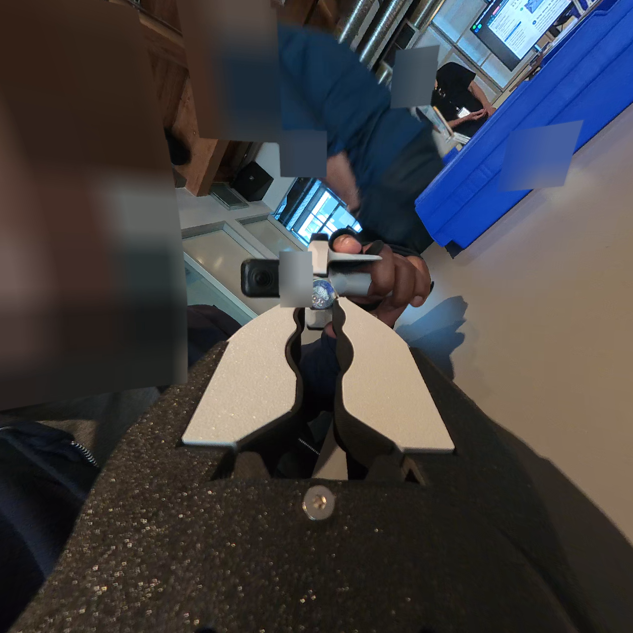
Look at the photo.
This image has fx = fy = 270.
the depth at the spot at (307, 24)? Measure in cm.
About 350.1 centimeters
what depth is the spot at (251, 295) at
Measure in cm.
About 30.1 centimeters
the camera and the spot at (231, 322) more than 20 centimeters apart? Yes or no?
Yes
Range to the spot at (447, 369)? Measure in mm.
About 228 millimeters
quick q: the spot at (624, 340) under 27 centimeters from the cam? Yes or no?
Yes
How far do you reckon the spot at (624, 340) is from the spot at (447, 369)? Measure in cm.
About 11.2 centimeters
